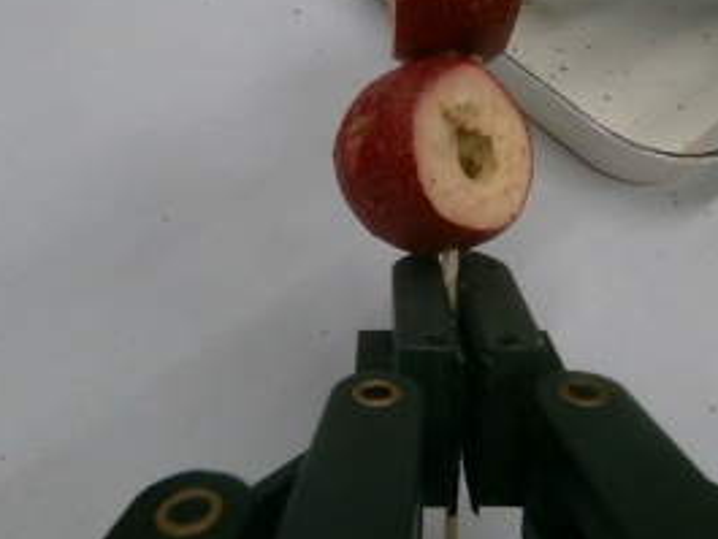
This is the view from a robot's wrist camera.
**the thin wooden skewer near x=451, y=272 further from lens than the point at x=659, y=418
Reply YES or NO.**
NO.

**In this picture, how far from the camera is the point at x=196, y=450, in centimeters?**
Around 12.1 centimeters.

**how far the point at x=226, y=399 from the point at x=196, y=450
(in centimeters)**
Around 1.2 centimeters.

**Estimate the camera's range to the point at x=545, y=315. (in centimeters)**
Around 14.3 centimeters.

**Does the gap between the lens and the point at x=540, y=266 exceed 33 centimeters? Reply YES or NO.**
NO.

